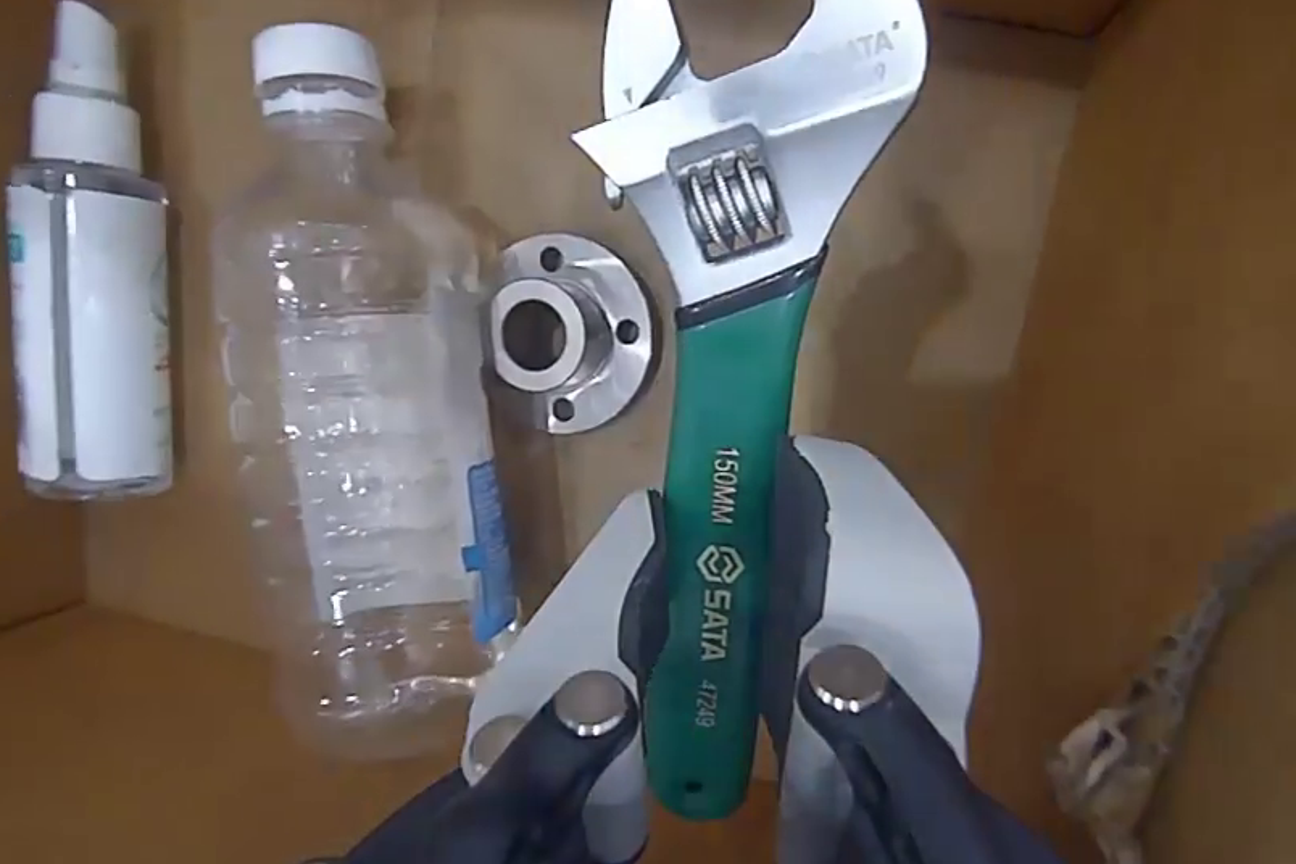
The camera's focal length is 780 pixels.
At its longest, the white spray bottle near (x=91, y=328) measures roughly 142 mm.
Between the adjustable wrench near (x=761, y=165) and the white spray bottle near (x=91, y=328), the nearer to the camera turns out to be the adjustable wrench.
